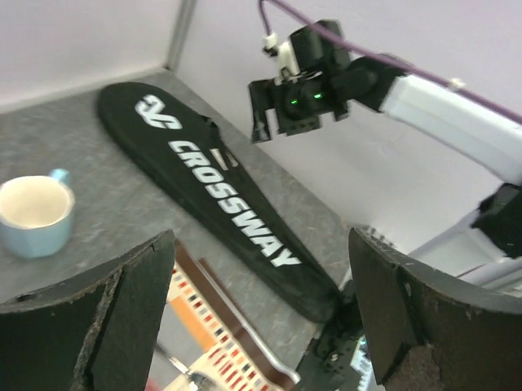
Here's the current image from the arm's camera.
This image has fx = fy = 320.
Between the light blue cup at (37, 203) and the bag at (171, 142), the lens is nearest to the light blue cup.
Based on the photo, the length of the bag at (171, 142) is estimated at 68 centimetres.
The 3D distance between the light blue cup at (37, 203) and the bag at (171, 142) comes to 31 centimetres.
